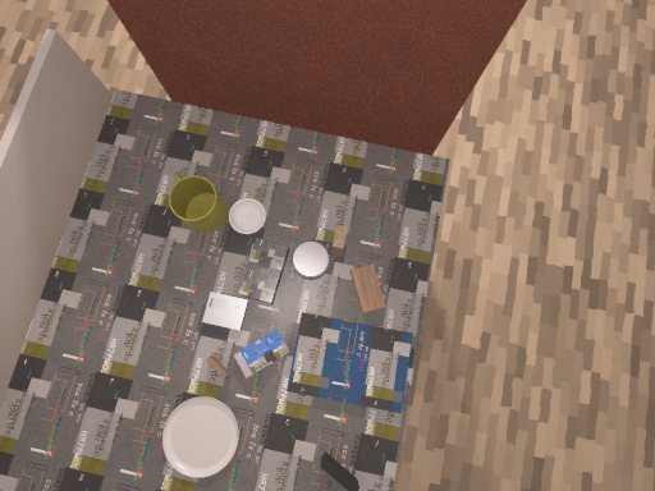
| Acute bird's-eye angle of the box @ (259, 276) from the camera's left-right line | 74° |
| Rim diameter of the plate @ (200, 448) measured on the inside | 15.2 centimeters |
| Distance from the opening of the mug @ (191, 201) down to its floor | 10.2 centimeters |
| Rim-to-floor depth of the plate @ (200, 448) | 1.0 centimeters |
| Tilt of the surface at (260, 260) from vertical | 90° |
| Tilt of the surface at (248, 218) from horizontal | 0° |
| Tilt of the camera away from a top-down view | 12° |
